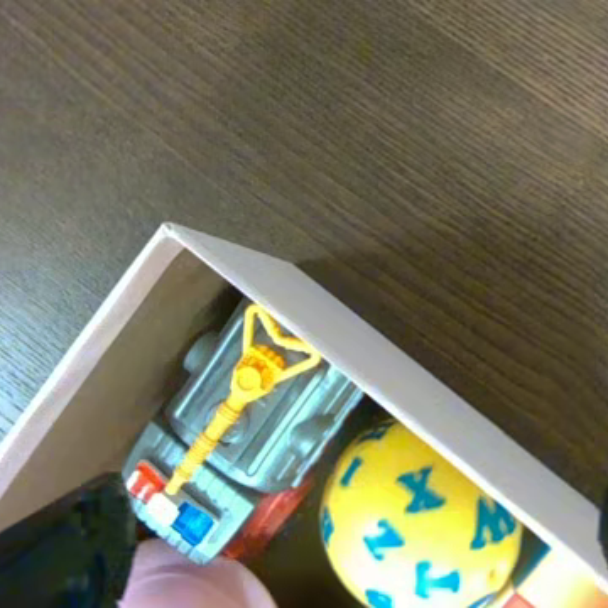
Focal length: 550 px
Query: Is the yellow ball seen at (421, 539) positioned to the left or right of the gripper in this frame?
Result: right
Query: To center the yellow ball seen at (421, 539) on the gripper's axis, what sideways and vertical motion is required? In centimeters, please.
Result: 1.3 cm right, then 5.3 cm down
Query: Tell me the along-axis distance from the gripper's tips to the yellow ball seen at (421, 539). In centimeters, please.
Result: approx. 4.0 cm
